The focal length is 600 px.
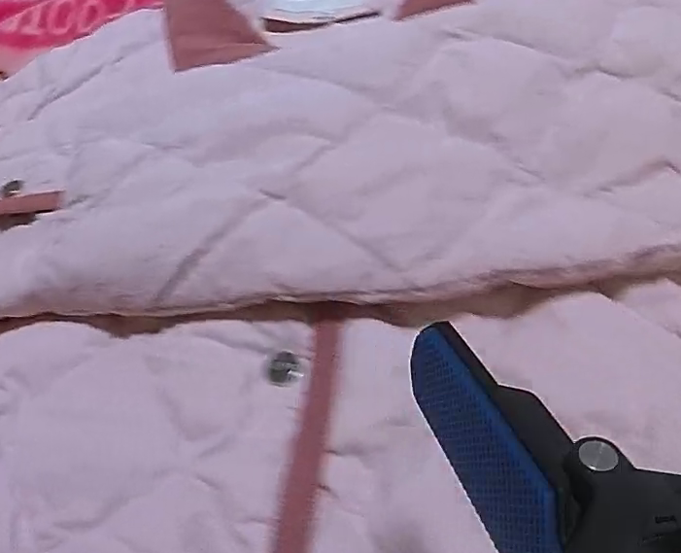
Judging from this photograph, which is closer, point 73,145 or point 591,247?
point 591,247

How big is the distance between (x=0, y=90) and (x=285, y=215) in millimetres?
292

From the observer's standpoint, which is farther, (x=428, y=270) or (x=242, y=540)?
(x=428, y=270)

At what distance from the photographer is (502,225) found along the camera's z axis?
23.1 cm

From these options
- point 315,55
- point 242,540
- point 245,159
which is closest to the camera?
point 242,540

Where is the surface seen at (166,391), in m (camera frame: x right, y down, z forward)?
(-0.067, 0.047, 0.228)

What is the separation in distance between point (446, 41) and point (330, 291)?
0.505 feet

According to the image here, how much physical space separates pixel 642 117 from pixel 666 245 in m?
0.069

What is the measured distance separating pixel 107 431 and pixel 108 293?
0.062 metres

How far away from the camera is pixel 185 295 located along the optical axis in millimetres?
244

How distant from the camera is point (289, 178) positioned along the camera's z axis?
250 mm

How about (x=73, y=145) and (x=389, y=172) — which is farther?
(x=73, y=145)

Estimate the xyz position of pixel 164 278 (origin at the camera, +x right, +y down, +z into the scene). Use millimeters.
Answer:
(-73, 2, 243)

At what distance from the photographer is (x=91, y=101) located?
1.149 feet

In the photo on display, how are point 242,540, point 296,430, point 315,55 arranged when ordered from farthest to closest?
point 315,55, point 296,430, point 242,540

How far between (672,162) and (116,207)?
0.852ft

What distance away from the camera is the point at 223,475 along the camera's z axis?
0.666 ft

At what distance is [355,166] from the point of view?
24.7 centimetres

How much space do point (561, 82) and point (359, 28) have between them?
0.120 m

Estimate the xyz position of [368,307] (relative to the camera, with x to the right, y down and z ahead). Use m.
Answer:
(0.012, 0.013, 0.247)

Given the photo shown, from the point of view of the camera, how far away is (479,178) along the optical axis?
0.245 meters

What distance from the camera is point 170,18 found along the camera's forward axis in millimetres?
386

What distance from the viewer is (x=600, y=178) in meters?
0.244
